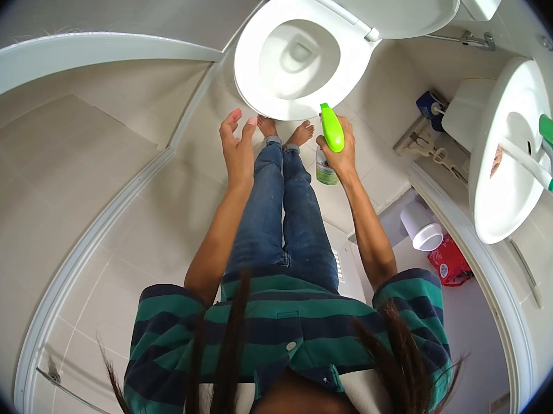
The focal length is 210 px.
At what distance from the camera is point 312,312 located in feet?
0.78

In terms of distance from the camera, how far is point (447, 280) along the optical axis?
110.3 cm

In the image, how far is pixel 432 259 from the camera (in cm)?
138.8

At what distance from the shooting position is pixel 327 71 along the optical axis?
64.3 cm

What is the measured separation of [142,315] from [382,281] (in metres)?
0.40

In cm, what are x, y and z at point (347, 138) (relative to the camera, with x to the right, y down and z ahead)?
(13.6, -12.9, 37.2)

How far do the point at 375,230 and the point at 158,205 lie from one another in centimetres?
80.1

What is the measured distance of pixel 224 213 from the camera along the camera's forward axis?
1.055 ft

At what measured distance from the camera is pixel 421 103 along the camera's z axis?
77.5 centimetres

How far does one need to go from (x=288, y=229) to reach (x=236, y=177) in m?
0.34

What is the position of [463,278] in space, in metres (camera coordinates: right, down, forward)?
(1.392, 0.530, 1.037)

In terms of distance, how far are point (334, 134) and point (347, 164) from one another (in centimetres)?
6.0

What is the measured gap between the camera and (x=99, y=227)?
51.4 centimetres

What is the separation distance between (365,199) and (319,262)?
7.74 inches

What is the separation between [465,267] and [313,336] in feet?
5.04

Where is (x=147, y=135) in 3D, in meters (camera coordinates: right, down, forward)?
(-0.687, -0.386, 0.938)

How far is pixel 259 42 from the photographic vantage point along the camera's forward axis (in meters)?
0.46

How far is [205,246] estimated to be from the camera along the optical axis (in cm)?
33.3
